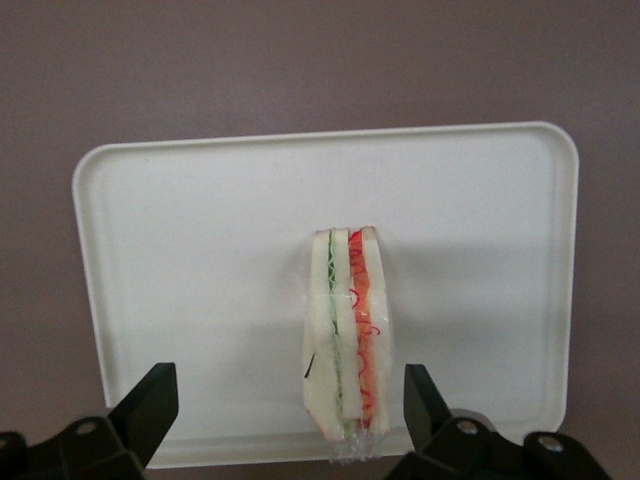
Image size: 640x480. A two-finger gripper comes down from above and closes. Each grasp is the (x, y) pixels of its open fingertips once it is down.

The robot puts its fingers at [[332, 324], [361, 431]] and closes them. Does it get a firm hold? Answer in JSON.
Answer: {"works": false, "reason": "slips"}

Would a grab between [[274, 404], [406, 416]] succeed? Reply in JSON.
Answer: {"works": true}

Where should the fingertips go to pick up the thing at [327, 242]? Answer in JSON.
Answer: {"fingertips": [[288, 382], [406, 375]]}

